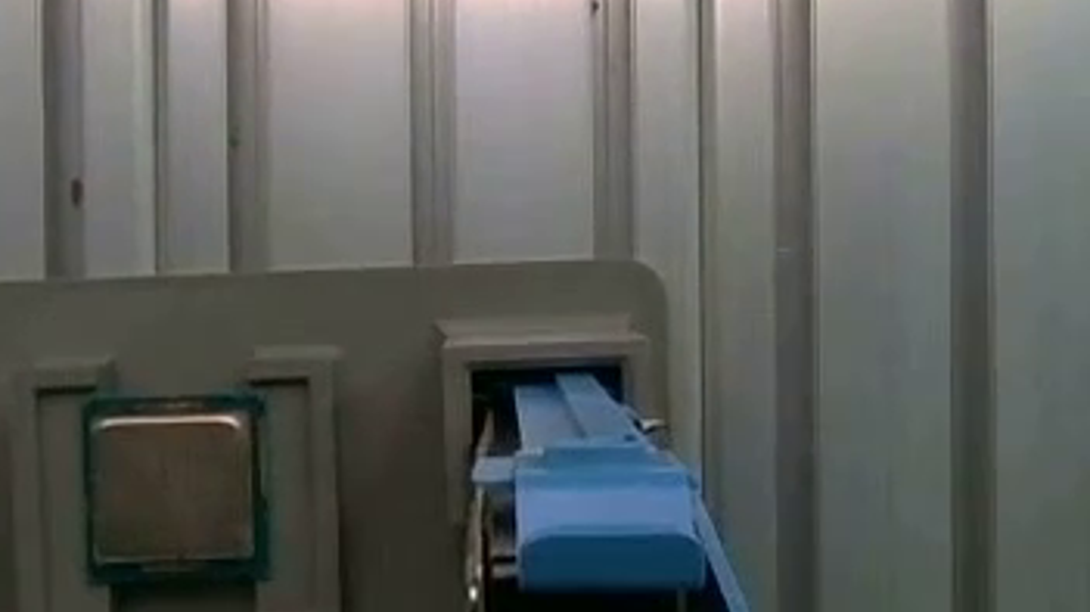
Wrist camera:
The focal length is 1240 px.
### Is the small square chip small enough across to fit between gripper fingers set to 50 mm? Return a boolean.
True

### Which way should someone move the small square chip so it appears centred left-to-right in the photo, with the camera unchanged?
Right

